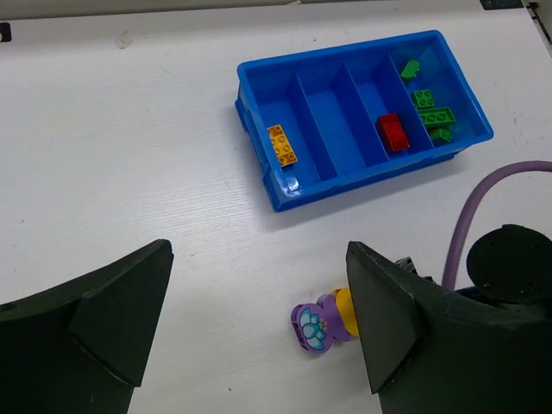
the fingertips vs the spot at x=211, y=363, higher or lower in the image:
Higher.
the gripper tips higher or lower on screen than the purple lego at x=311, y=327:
Higher.
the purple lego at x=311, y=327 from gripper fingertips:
0.315 metres.
